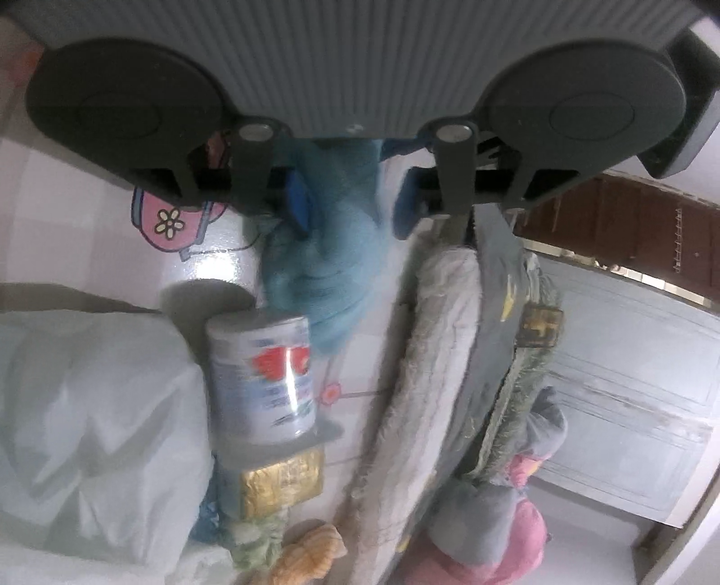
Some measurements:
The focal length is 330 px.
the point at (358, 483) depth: 31.8 centimeters.
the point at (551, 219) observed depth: 228.2 centimeters.
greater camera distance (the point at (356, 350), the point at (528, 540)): The point at (528, 540).
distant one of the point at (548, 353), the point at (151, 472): The point at (548, 353).
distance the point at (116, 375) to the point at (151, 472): 3.5 centimeters.
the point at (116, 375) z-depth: 8.4 centimeters.
